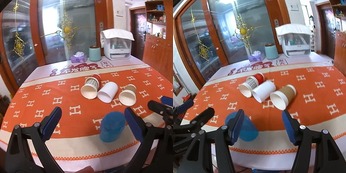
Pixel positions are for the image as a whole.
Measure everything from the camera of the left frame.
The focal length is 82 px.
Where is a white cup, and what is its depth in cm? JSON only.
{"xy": [108, 92], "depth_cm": 31.6}
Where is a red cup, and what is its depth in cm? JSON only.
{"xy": [96, 77], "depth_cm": 40.0}
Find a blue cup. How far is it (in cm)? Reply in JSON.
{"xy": [112, 127], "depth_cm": 15.9}
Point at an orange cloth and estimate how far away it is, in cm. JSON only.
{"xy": [28, 106], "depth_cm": 32.0}
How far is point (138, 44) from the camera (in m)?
2.634
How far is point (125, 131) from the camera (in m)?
0.226
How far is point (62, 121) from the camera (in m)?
0.271
